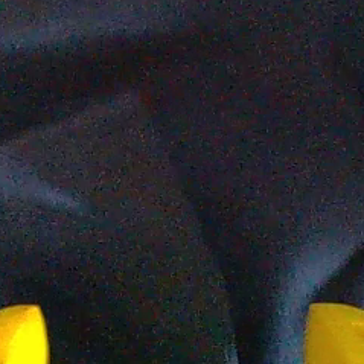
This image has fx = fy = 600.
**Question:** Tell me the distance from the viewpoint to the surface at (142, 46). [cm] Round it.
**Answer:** Roughly 13 centimetres from the viewpoint.

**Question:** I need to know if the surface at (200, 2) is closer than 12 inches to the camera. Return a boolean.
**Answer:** True

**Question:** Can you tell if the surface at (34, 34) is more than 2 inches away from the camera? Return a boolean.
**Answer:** True

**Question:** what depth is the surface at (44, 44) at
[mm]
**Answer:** The depth is 133 millimetres.

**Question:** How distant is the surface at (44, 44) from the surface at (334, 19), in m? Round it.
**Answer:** Estimated: 0.07 metres.

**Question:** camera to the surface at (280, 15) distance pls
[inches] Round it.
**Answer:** 5 inches from the camera.

